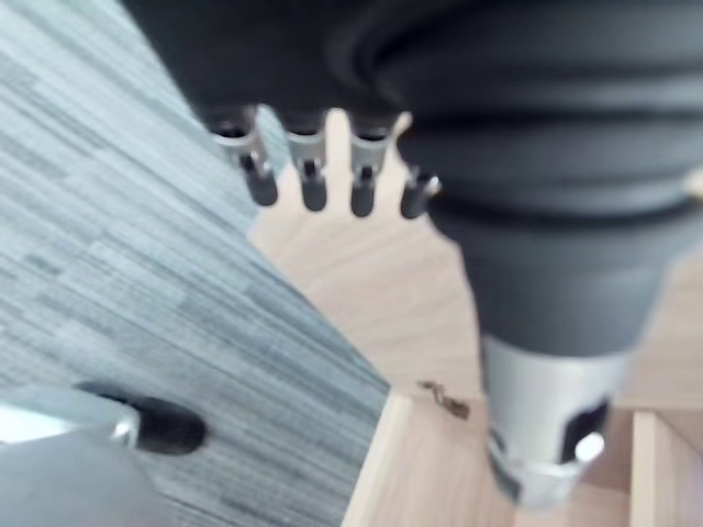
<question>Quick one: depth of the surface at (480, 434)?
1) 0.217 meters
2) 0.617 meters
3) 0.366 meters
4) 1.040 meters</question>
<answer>2</answer>
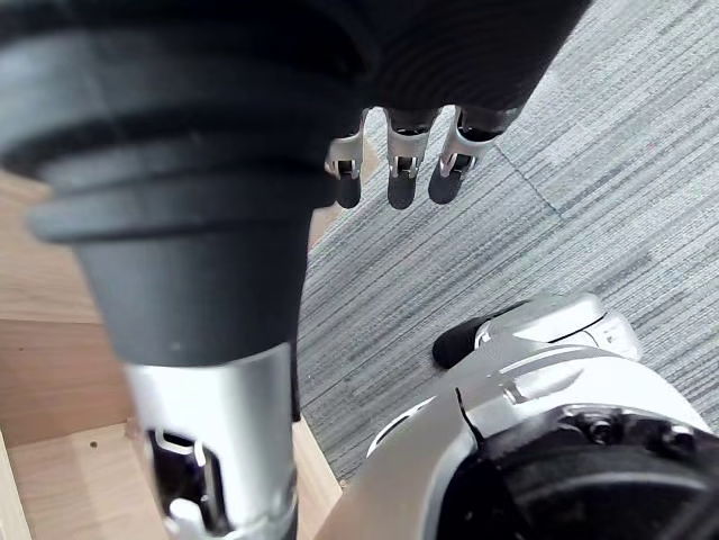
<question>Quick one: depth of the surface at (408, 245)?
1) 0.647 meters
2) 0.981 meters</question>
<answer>1</answer>
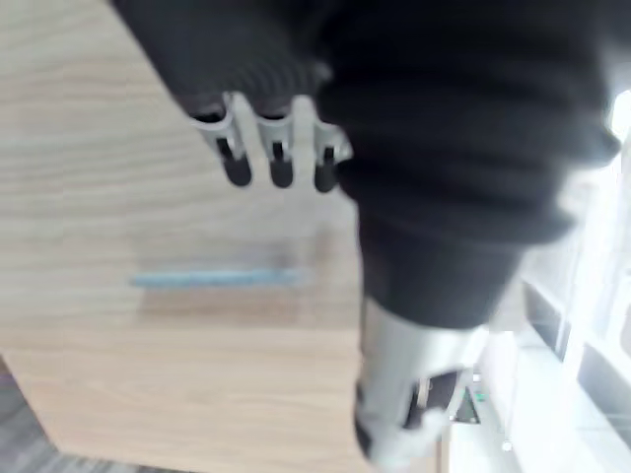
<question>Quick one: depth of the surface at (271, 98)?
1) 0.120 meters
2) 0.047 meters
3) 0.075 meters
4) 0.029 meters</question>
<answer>3</answer>
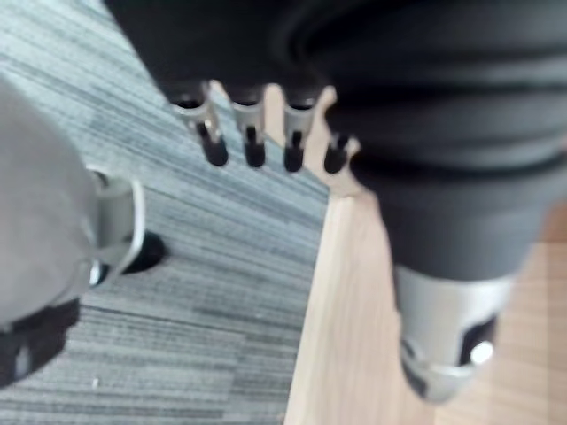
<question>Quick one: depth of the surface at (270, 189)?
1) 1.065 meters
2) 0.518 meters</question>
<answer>2</answer>
